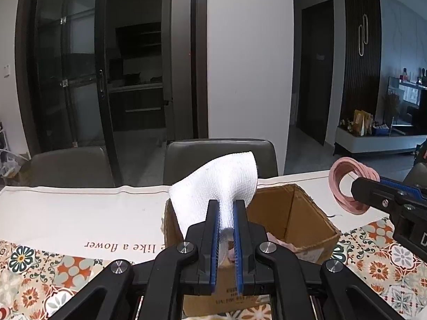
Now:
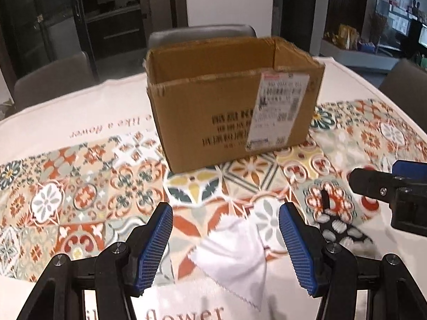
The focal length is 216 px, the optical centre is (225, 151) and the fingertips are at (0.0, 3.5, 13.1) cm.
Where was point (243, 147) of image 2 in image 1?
[253, 302]
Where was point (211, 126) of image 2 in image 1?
[225, 293]
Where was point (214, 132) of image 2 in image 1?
[227, 297]
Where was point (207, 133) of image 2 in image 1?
[221, 297]
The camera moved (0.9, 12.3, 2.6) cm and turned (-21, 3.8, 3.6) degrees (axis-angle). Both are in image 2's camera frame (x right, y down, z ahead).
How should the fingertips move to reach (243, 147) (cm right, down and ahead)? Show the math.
Same point in image 1: (253, 302)
Lens distortion: too large to triangulate
Depth ≈ 31.7 cm
Right of the camera = (x − centre x) × depth / focal length = (243 − 225) × 31.7 / 216 = 2.6 cm
Down from the camera = (y − centre y) × depth / focal length = (147 − 151) × 31.7 / 216 = -0.6 cm
Offset = (right, down, depth) − fingertips = (2.6, -0.6, 31.7) − (0.0, 3.5, 13.1) = (2.6, -4.1, 18.6) cm
Between the fingers? no
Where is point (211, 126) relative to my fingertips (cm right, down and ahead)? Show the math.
Same point in image 1: (225, 293)
Lens distortion: too large to triangulate
Depth ≈ 27.0 cm
Right of the camera = (x − centre x) × depth / focal length = (211 − 225) × 27.0 / 216 = -1.8 cm
Down from the camera = (y − centre y) × depth / focal length = (126 − 151) × 27.0 / 216 = -3.1 cm
Offset = (right, down, depth) − fingertips = (-1.8, -3.1, 27.0) − (0.0, 3.5, 13.1) = (-1.8, -6.6, 13.9) cm
Between the fingers? no
